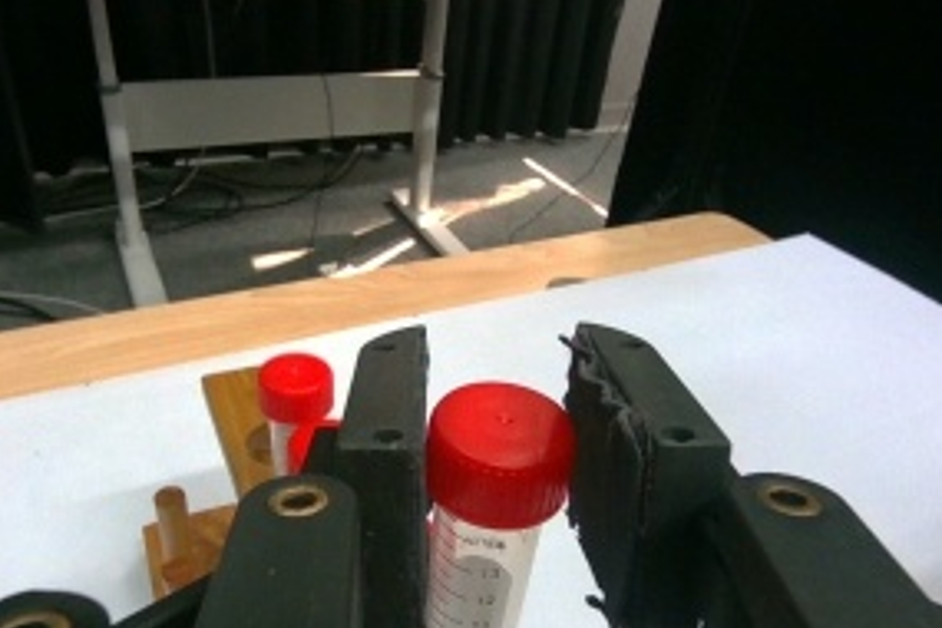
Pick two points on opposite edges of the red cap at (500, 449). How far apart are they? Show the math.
True size: about 1.9 cm
Opposite edges: (500, 385), (500, 527)
Apparent size = 527 - 385 = 142 px
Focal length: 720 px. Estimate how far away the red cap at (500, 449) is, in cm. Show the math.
Distance = focal length * true size / apparent size = 720 * 1.9 / 142 = 9.6 cm
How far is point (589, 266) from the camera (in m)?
0.599
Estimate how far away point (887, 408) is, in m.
0.441
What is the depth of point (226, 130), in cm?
166.9
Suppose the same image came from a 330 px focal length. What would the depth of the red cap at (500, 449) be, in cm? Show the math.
Distance = focal length * true size / apparent size = 330 * 1.9 / 142 = 4.4 cm
